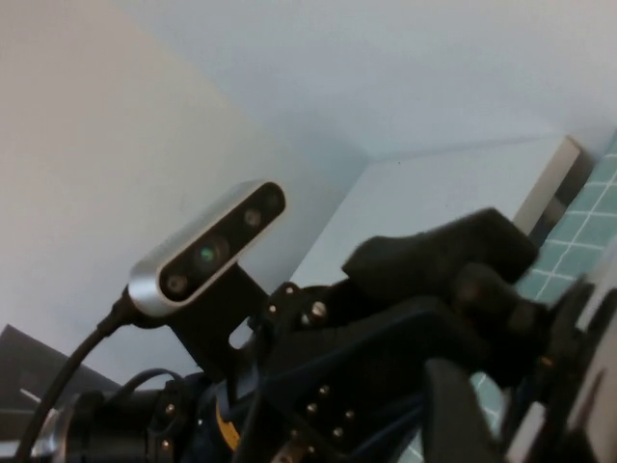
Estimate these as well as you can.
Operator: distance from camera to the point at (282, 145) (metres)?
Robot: approximately 1.367 metres
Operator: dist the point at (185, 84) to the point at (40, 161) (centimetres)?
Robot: approximately 33.7 centimetres
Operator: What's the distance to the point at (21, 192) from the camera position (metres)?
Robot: approximately 1.187 metres
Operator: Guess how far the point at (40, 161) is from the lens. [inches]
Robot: approximately 46.9 inches
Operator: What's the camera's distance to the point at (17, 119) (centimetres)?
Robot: approximately 116.6 centimetres
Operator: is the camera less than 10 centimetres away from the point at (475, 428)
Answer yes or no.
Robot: yes
